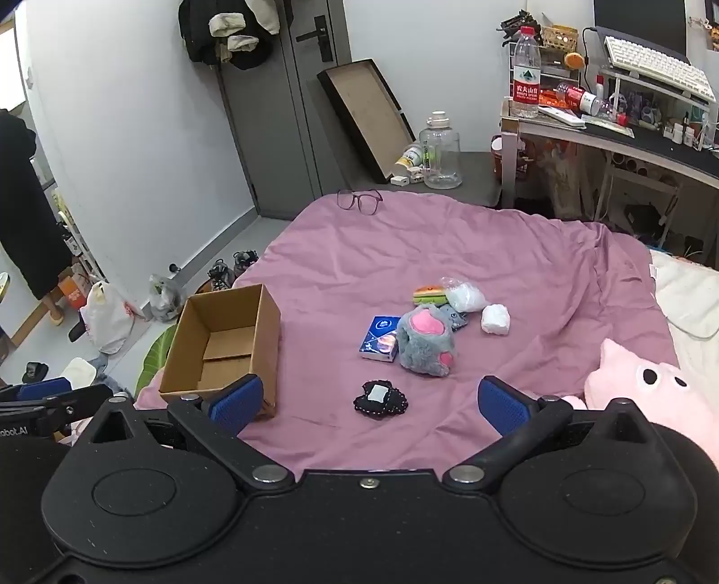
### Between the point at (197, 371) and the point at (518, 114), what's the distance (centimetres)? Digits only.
84.7

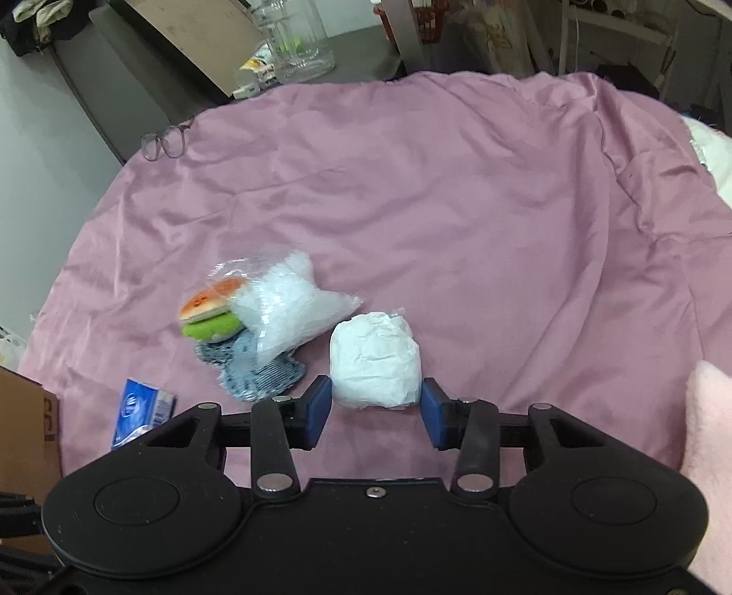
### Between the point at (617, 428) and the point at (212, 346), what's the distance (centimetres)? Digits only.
25.3

